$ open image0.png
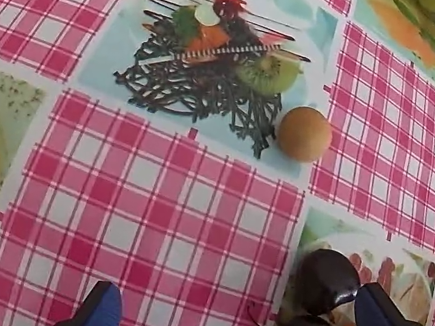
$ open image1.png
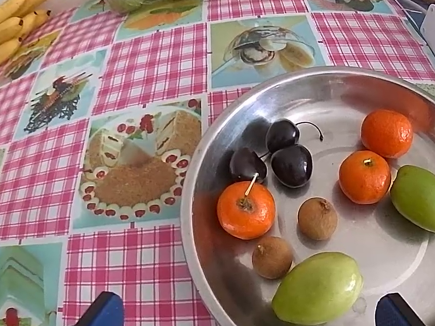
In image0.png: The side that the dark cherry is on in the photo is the right.
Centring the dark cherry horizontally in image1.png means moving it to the left.
